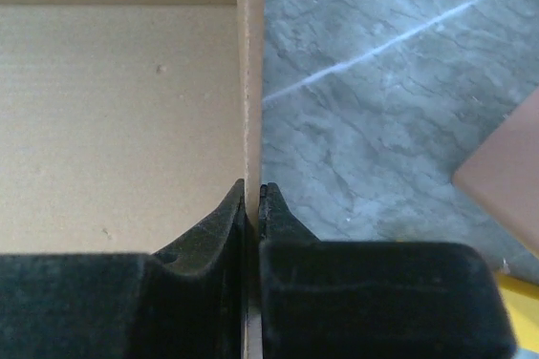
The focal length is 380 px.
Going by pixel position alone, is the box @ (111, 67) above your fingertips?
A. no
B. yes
B. yes
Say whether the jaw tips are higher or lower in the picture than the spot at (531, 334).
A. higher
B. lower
A. higher
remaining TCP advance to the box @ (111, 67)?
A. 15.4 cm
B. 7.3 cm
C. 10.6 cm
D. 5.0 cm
D. 5.0 cm
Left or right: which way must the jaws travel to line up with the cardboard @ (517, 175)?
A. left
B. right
B. right
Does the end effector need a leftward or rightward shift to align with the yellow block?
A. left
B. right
B. right
